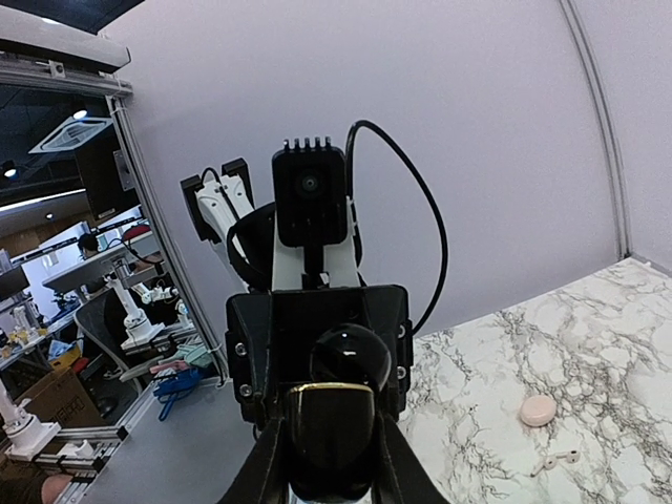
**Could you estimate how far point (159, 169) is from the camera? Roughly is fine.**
73 centimetres

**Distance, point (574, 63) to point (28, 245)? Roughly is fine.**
508 centimetres

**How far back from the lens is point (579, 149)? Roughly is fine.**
65 centimetres

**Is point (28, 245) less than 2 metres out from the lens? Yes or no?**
No

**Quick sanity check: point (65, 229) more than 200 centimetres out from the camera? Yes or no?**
Yes

